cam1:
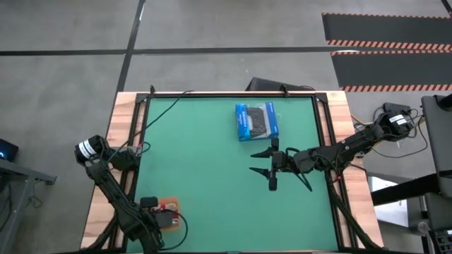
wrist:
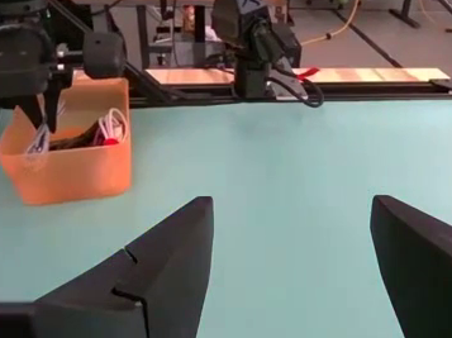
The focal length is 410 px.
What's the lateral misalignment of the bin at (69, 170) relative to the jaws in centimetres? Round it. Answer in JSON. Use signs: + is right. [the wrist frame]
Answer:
{"right_cm": -21}
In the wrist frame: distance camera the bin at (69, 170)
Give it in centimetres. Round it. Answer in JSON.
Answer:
{"answer_cm": 41}
